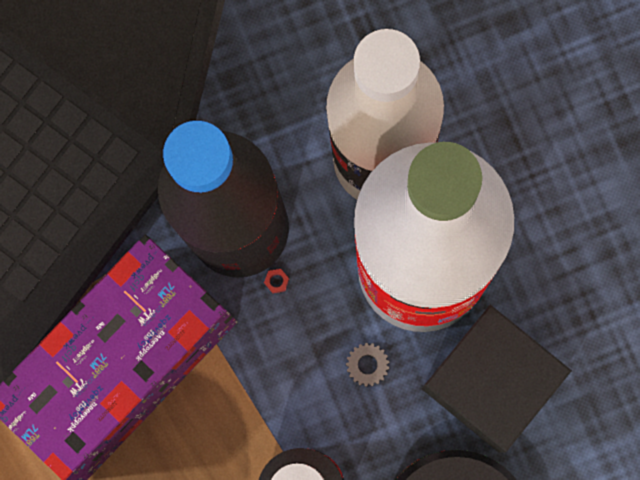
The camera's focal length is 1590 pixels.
Range to the bottle @ (380, 106)?
The camera is 74.7 centimeters from the bottle @ (380, 106).

Could you estimate how far the cube @ (496, 379) is from the camera?
The cube @ (496, 379) sits about 87.1 centimeters away.

What's the depth of the gear @ (358, 356) in this frame?
It's about 92.6 centimeters away.

What's the camera's distance to the spot at pixel (111, 63)?
Somewhere near 89.8 centimeters.

If I'm looking through this camera, how far away is the spot at pixel (122, 204)?
The depth is 93.7 centimeters.

Depth estimate for the spot at pixel (162, 114), please.
I'd estimate 90.6 centimeters.

